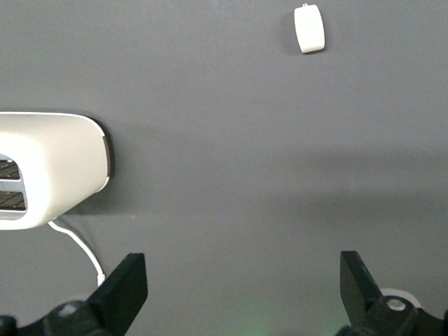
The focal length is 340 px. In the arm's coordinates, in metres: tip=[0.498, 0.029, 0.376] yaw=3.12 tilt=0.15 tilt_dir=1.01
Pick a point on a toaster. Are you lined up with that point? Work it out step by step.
Toaster: at (48, 166)
Going straight down, the gripper lands at: (277, 135)
Gap right in the picture ≈ -0.280 m
Gap up in the picture ≈ -0.012 m
Picture right, in the arm's axes = (cos(yaw), sin(yaw)) = (cos(3.12), sin(3.12)) = (-1.000, 0.022)
Picture up, in the arm's axes = (-sin(yaw), cos(yaw)) = (-0.022, -1.000)
Move = gap right × picture right + gap up × picture up = -0.280 × (-1.000, 0.022) + (-0.012) × (-0.022, -1.000) = (0.280, 0.006) m
New position = tip + move = (0.498, 0.029) + (0.280, 0.006) = (0.778, 0.035) m
Length of the move = √(0.280² + 0.006²) = 0.280 m
Lined up (within 0.02 m)? 0.280 ≥ 0.02, so no
